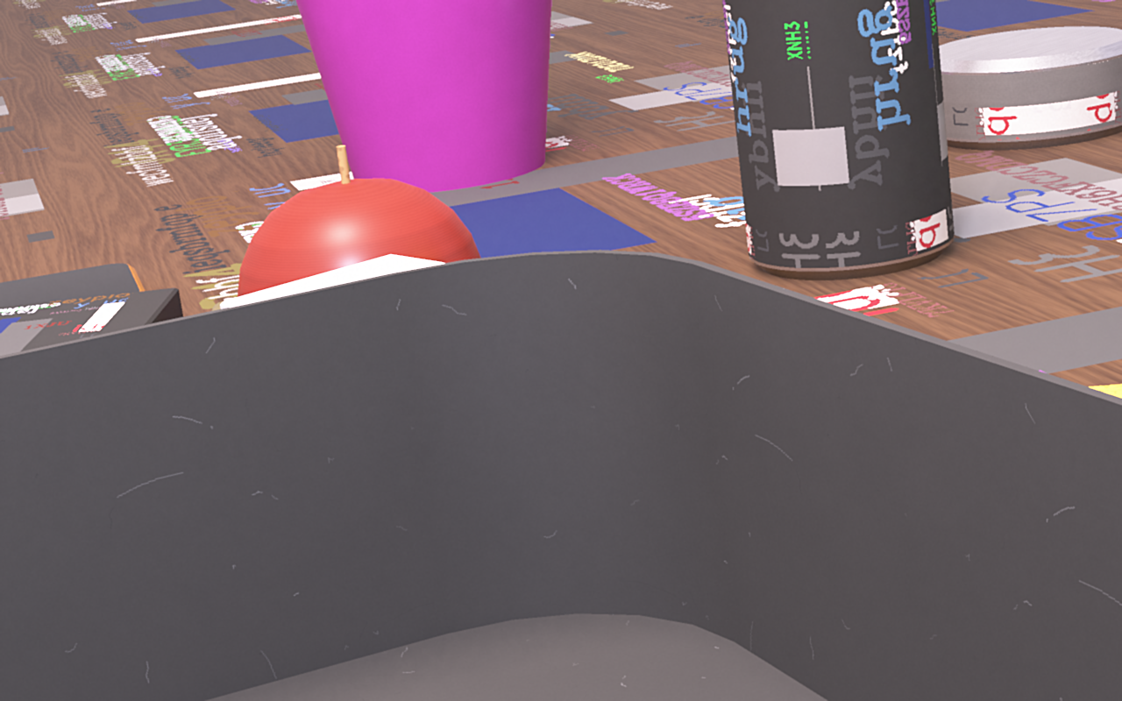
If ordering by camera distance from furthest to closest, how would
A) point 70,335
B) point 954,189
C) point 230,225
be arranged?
point 230,225 > point 954,189 > point 70,335

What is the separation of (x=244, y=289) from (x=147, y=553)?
0.656 feet

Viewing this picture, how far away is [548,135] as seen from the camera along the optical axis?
3.478 feet

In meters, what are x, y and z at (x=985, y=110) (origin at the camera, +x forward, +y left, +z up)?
(0.889, -0.162, 0.092)

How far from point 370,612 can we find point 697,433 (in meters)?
0.08

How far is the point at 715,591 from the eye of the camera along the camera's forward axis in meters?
0.44

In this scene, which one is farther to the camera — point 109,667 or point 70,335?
point 70,335

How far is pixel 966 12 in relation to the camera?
1290 millimetres

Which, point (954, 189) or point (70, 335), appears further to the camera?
point (954, 189)

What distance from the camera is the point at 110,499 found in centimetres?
43.1

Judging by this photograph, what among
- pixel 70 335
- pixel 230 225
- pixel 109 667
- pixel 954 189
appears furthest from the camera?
pixel 230 225

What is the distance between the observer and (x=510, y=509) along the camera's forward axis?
46.2 cm

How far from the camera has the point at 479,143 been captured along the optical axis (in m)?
0.95

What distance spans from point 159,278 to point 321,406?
42.4cm

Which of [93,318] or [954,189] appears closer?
[93,318]

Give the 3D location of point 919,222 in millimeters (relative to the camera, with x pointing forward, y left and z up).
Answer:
(721, -111, 40)

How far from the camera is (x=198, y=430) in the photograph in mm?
436

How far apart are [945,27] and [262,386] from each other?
864 millimetres

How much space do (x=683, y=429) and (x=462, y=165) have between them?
1.722ft

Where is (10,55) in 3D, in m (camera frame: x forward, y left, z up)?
(1.702, 0.403, 0.216)

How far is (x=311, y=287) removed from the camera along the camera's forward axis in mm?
571

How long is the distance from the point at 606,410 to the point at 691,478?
0.075 ft

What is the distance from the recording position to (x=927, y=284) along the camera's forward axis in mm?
705
